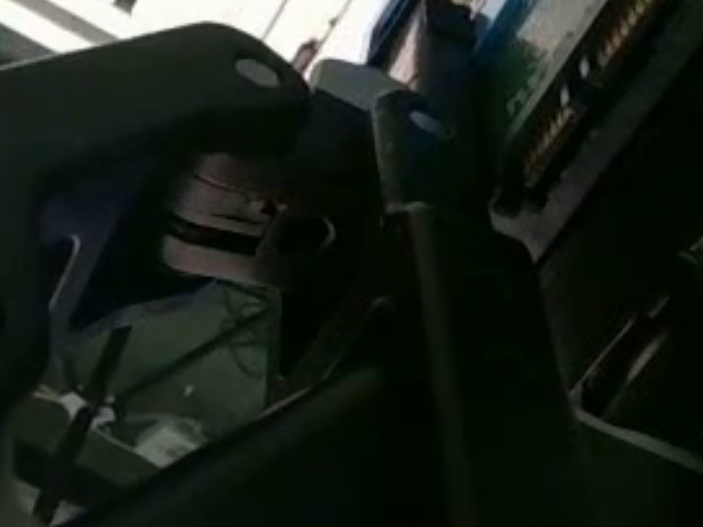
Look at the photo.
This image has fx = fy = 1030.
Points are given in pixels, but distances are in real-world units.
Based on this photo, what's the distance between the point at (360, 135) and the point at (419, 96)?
1.1 centimetres
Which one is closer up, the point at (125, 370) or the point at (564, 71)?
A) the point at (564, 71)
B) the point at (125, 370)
A) the point at (564, 71)
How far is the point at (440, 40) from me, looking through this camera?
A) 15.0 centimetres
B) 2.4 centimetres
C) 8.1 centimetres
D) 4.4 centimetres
A) 15.0 centimetres
